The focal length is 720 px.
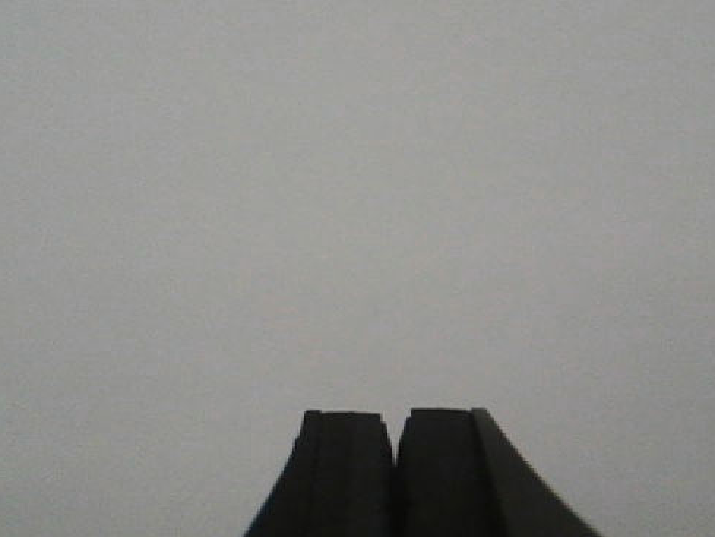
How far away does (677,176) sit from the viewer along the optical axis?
69.5cm

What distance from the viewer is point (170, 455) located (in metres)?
0.706

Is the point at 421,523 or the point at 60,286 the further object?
the point at 60,286

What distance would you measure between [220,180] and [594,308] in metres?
0.384

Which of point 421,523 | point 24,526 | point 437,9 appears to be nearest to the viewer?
point 421,523

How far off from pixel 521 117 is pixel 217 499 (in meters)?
0.472

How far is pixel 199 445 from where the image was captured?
707 mm

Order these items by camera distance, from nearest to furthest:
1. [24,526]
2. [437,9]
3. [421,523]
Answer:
[421,523]
[437,9]
[24,526]

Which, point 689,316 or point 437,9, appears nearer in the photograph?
point 437,9

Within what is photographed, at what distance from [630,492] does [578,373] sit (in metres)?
0.143

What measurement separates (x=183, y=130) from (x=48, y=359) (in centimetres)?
24.5

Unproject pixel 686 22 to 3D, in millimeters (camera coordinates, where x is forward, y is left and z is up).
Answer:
(671, -309, 231)

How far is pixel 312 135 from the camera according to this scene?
26.40 inches

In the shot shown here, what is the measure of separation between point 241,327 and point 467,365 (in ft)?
0.732

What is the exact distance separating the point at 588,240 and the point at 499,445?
0.637 metres

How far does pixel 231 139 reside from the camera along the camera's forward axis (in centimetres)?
66.6

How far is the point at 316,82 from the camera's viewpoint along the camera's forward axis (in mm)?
663

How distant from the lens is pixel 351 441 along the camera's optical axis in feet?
0.334

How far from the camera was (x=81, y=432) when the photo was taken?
69.7 cm

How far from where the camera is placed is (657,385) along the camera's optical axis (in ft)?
2.387

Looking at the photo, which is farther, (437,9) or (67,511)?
(67,511)

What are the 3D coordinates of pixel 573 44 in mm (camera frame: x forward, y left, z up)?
(669, -202, 209)

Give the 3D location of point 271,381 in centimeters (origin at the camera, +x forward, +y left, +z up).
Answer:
(70.2, 8.3, -10.9)
